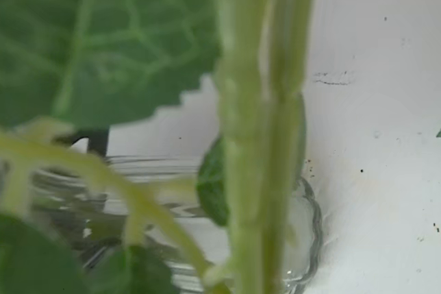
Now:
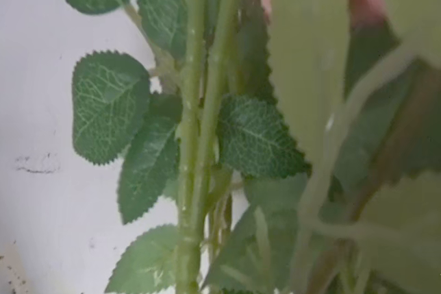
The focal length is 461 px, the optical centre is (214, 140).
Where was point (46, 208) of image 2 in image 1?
[338, 110]
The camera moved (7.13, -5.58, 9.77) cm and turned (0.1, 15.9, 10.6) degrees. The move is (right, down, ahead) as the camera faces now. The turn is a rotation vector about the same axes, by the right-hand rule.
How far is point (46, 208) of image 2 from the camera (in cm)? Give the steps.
In image 1: (338, 110)
Lens distortion: small
Without the rotation = (338, 110) rotated by (-0.1, -15.9, -10.6) degrees = (201, 102)
Parallax in x = 201 − 46 = 155 px
Pixels from centre = 201 − 214 = -13 px
Depth = (focal length × move right − pixels from centre × move ahead) / parallax = (461 × 7.13 − (-13) × 9.77) / 155 = (3286.93 − (-127.01)) / 155 = 3413.94 / 155 = 22.0 cm
